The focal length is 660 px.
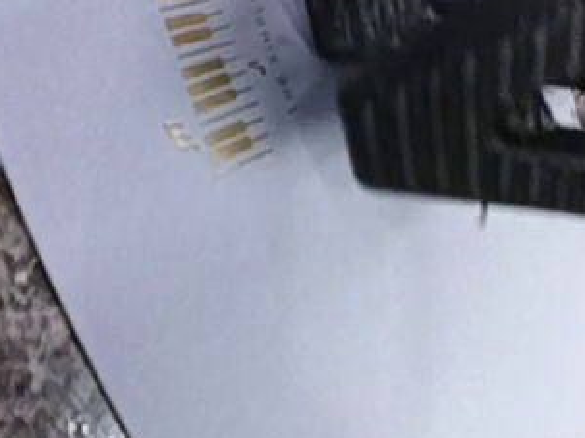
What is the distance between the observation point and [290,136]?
9.1 cm

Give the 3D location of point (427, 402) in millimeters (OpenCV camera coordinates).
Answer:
(22, 30, 104)

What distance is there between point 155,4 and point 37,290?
37 mm

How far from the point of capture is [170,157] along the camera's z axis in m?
0.080

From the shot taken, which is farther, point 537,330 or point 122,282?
point 537,330

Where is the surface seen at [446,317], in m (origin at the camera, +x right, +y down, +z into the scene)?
(0.026, 0.016, 0.108)

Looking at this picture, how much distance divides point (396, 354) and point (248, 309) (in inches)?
1.11

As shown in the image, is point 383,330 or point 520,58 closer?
point 520,58

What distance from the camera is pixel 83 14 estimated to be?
2.90 inches

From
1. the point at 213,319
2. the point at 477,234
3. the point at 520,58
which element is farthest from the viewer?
the point at 477,234

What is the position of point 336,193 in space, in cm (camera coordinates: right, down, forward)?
(0.6, -0.4, 9.5)

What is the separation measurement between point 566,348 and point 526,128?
7.7 cm

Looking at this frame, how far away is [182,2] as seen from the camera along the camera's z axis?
82mm

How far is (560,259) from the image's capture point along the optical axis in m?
0.130

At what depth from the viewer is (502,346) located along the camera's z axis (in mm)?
116

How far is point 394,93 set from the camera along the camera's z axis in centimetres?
6.6

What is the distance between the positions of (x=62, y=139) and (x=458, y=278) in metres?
0.069

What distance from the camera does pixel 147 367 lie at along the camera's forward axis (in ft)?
0.252

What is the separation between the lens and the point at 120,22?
0.077 metres

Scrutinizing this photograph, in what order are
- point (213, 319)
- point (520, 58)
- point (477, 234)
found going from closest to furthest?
point (520, 58) < point (213, 319) < point (477, 234)

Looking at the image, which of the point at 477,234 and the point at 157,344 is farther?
the point at 477,234

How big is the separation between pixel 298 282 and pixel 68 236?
3.3 centimetres
